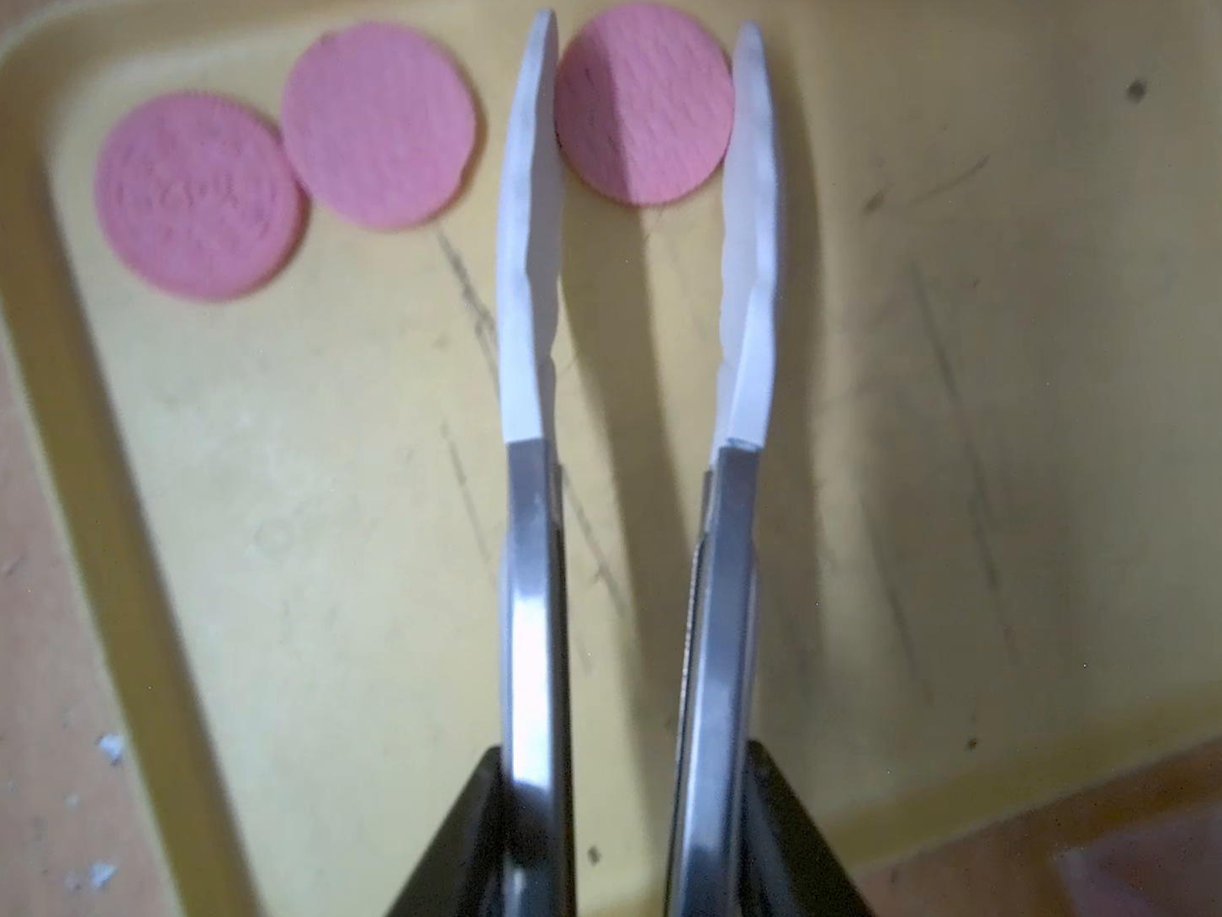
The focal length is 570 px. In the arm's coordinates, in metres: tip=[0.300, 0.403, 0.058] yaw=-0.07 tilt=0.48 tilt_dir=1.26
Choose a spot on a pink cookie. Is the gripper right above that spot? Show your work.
Pink cookie: pixel (378, 111)
Going straight down, the gripper lands at: (590, 673)
Offset right in the picture ~ -0.050 m
Offset up in the picture ~ 0.123 m
Picture right, in the arm's axes = (cos(yaw), sin(yaw)) = (cos(-0.07), sin(-0.07)) = (0.998, -0.070)
Picture up, in the arm's axes = (-sin(yaw), cos(yaw)) = (0.070, 0.998)
Move = offset right * picture right + offset up * picture up = -0.050 * (0.998, -0.070) + 0.123 * (0.070, 0.998) = (-0.041, 0.126) m
New position = tip + move = (0.300, 0.403) + (-0.041, 0.126) = (0.259, 0.529) m
Length of the move = sqrt((-0.041)**2 + 0.126**2) = 0.133 m
Lined up (within 0.02 m)? 0.133 >= 0.02, so no
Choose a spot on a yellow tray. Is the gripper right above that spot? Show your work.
Yellow tray: pixel (1073, 535)
Going straight down, the gripper lands at: (590, 673)
Offset right in the picture ~ 0.128 m
Offset up in the picture ~ 0.031 m
Picture right, in the arm's axes = (cos(yaw), sin(yaw)) = (cos(-0.07), sin(-0.07)) = (0.998, -0.070)
Picture up, in the arm's axes = (-sin(yaw), cos(yaw)) = (0.070, 0.998)
Move = offset right * picture right + offset up * picture up = 0.128 * (0.998, -0.070) + 0.031 * (0.070, 0.998) = (0.130, 0.022) m
New position = tip + move = (0.300, 0.403) + (0.130, 0.022) = (0.430, 0.425) m
Length of the move = sqrt(0.130**2 + 0.022**2) = 0.132 m
Lined up (within 0.02 m)? 0.132 >= 0.02, so no
